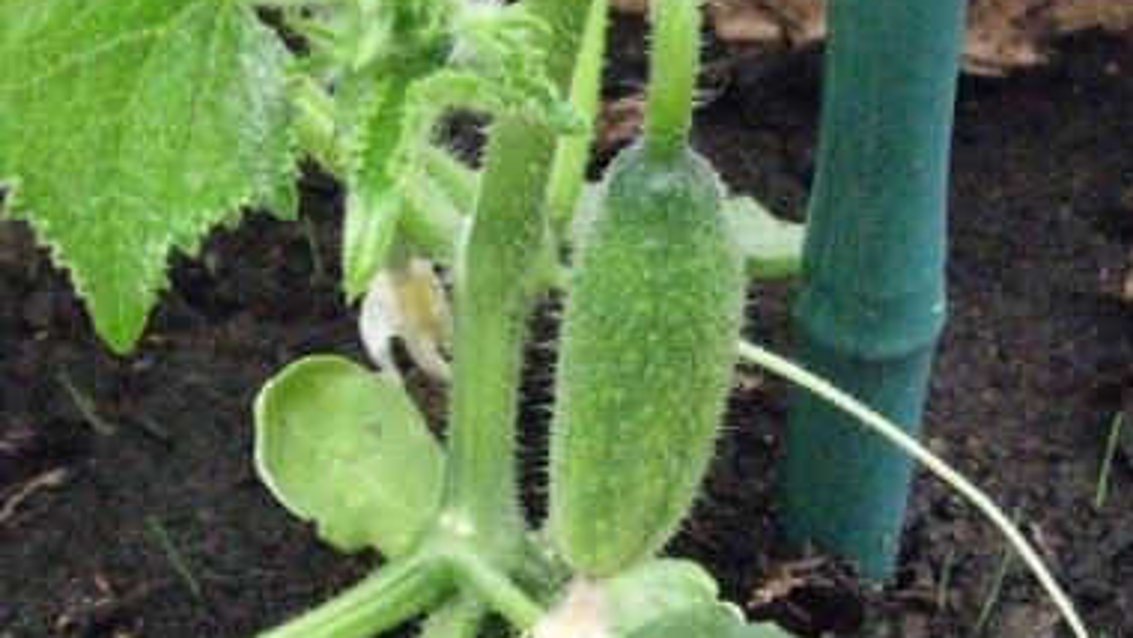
Depth of the green stem at 511,245 from the viewer?
a) 0.72 metres
b) 0.41 metres

b

Which would the camera see as farther away: the young cucumber at 642,359 or the curled tendril at 1018,544?
a) the curled tendril
b) the young cucumber

a

Please estimate how far the green leaf at 347,454 lies from the curled tendril at 1018,544.
a) 0.18 metres
b) 0.09 metres

b

